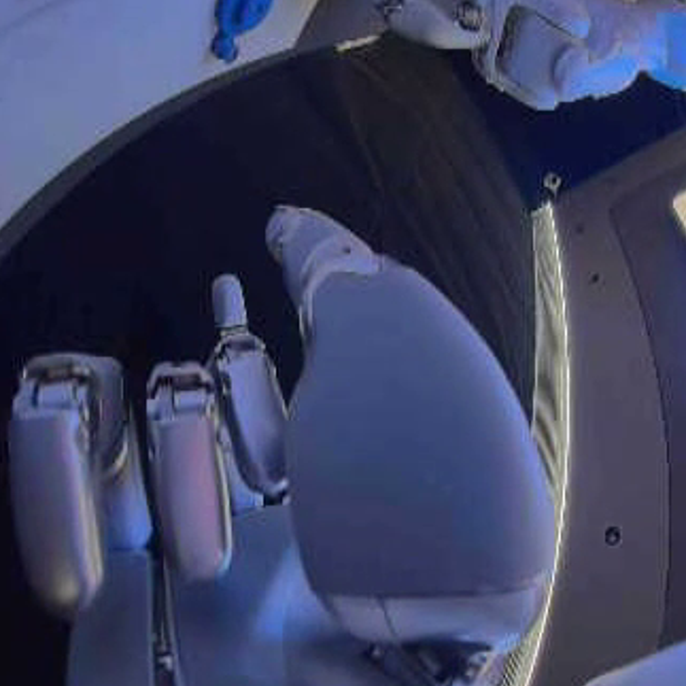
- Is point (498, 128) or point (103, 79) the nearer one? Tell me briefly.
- Point (103, 79).
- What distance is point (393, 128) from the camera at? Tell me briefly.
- That's 1091 millimetres.
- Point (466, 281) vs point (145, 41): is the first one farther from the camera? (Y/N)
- Y
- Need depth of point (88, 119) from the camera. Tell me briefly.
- Point (88, 119) sits about 121 millimetres away.
